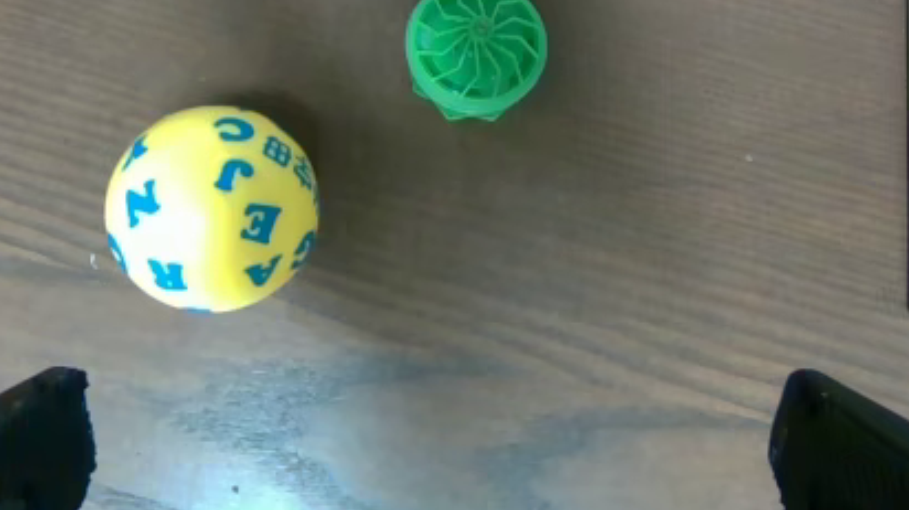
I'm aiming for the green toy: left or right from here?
Right for the green toy.
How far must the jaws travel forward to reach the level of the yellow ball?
About 4.3 inches along the axis.
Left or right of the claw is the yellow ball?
Left, that's it.
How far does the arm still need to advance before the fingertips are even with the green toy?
Looks like 7.2 inches.
